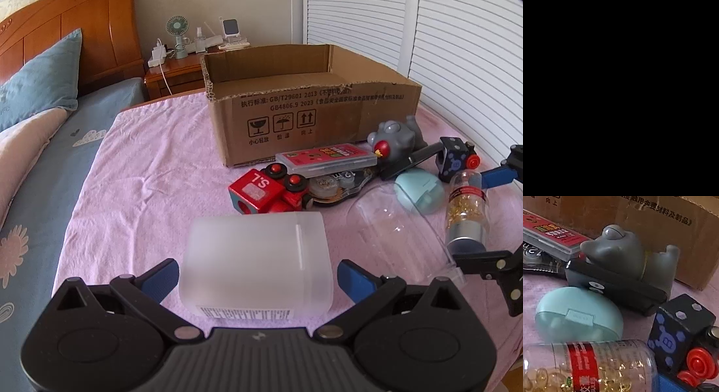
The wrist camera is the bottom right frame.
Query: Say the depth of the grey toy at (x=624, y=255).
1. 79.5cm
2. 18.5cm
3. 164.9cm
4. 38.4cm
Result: 2
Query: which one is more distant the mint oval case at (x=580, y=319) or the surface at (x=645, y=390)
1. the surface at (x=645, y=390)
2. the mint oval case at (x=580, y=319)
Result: 2
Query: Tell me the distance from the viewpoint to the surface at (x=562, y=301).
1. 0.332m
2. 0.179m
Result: 2
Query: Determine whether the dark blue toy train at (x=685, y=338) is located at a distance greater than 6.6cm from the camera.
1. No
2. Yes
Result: 2
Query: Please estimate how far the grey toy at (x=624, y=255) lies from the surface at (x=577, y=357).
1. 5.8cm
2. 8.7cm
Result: 2
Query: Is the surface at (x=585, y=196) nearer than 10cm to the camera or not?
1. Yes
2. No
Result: 2
